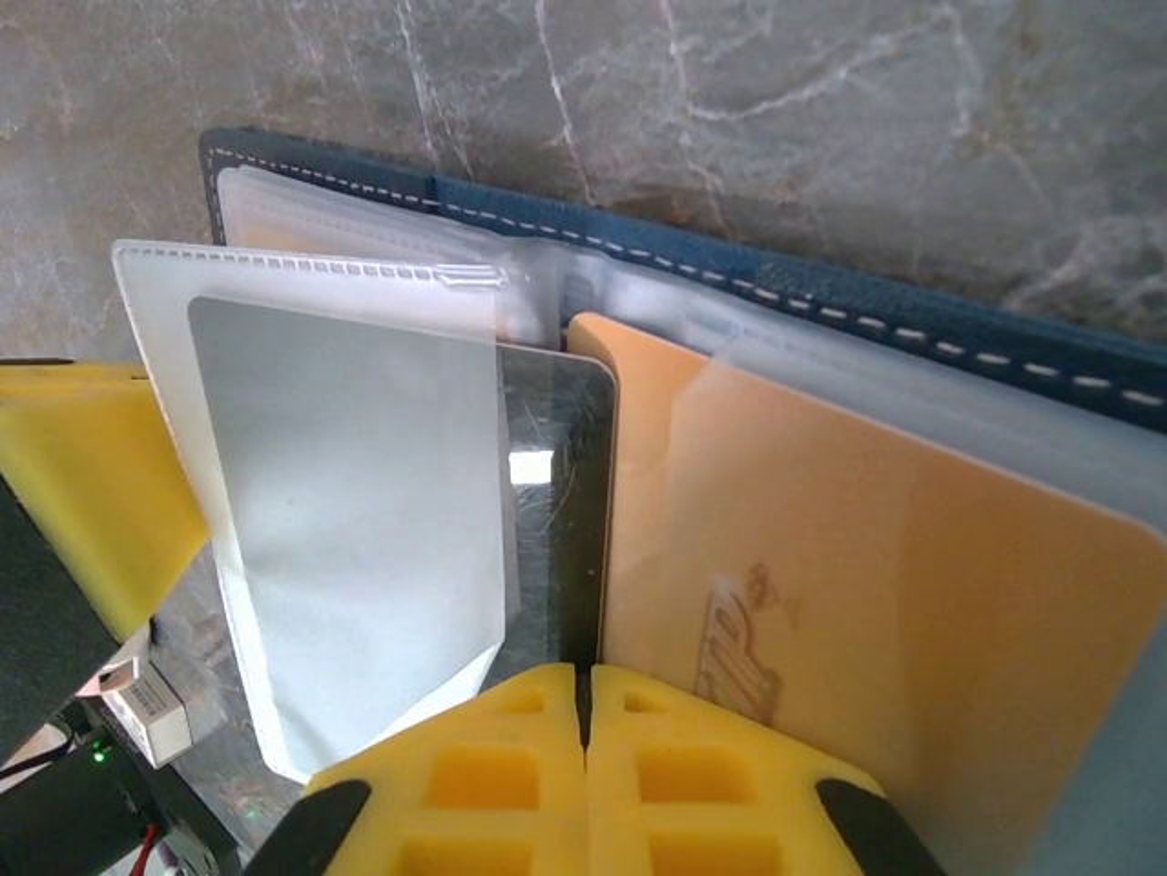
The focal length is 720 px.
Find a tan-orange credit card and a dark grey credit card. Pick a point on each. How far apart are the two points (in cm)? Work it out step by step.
Tan-orange credit card: at (857, 604), depth ≈ 6.2 cm
Dark grey credit card: at (555, 493), depth ≈ 7.9 cm
Offset across the image ≈ 2.9 cm
Depth offset = 7.9 - 6.2 = 1.7 cm
Distance = √(offset across the image² + depth offset²) = √(2.9² + 1.7²) = 3.4 cm
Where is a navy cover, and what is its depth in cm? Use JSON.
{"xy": [877, 302], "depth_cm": 6.0}
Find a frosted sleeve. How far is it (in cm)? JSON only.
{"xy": [349, 493], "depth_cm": 9.1}
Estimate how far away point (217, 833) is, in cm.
32.5
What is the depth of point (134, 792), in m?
0.355
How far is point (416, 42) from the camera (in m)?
0.083
